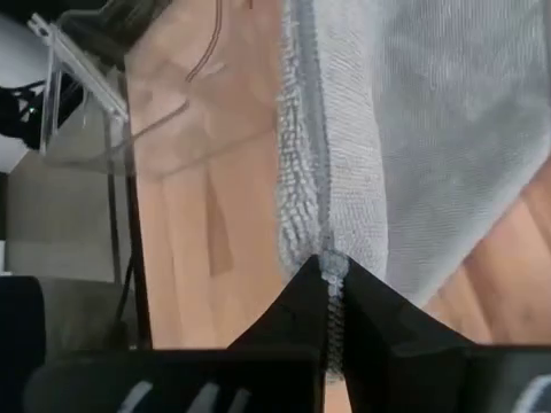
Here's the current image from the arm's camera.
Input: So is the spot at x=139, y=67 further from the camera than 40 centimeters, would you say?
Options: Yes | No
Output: Yes
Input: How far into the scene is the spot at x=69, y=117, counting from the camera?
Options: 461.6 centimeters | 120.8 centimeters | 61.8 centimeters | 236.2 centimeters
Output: 61.8 centimeters
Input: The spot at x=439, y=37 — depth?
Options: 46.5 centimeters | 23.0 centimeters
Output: 23.0 centimeters
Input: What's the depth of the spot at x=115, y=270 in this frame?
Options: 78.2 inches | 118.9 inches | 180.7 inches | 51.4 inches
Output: 78.2 inches
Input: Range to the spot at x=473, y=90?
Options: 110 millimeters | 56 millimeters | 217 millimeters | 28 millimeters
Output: 217 millimeters
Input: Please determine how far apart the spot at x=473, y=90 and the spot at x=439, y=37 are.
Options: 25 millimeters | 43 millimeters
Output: 43 millimeters
